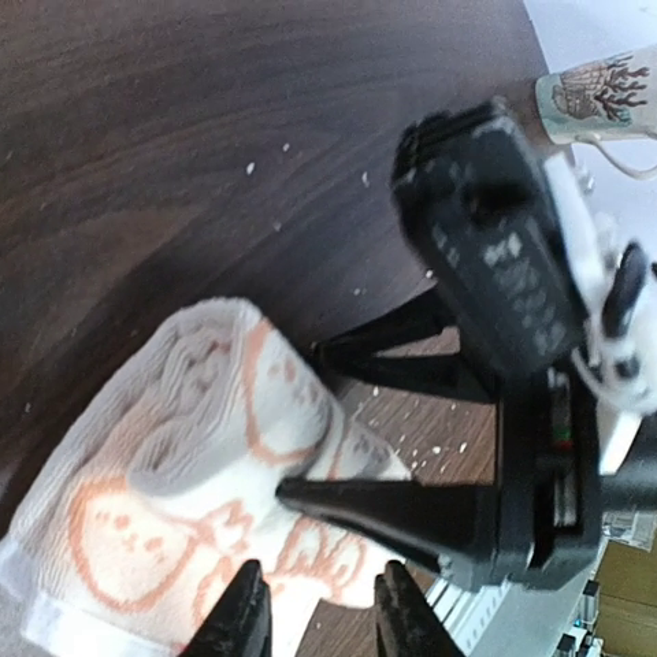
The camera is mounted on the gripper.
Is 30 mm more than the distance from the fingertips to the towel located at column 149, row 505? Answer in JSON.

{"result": false}

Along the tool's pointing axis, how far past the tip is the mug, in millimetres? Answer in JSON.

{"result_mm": 319}

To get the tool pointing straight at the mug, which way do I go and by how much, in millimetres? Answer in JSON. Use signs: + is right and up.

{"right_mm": 266, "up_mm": 159}

